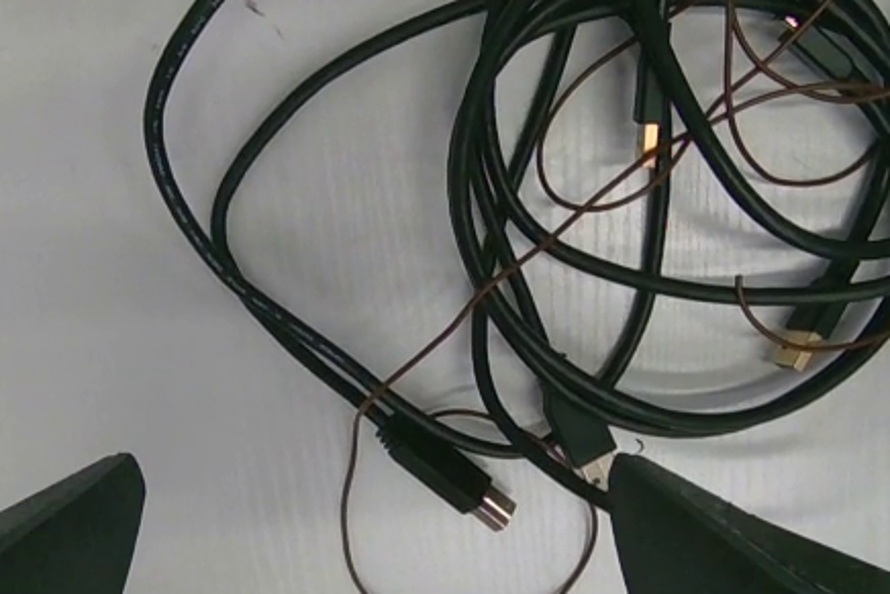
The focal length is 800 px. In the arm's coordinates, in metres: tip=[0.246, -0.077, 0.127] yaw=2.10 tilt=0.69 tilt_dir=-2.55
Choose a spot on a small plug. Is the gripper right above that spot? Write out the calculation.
Small plug: at (427, 458)
Going straight down, the gripper lands at: (371, 372)
Error right in the image ≈ 0.019 m
Error up in the image ≈ -0.029 m
Image right, in the arm's axes = (cos(yaw), sin(yaw)) = (cos(2.10), sin(2.10)) = (-0.505, 0.863)
Image up, in the arm's axes = (-sin(yaw), cos(yaw)) = (-0.863, -0.505)
Move = error right · image right + error up · image up = 0.019 · (-0.505, 0.863) + (-0.029) · (-0.863, -0.505) = (0.015, 0.031) m
Target = tip + move = (0.246, -0.077) + (0.015, 0.031) = (0.261, -0.046) m
Length of the move = √(0.015² + 0.031²) = 0.034 m
Lined up (within 0.02 m)? 0.034 ≥ 0.02, so no
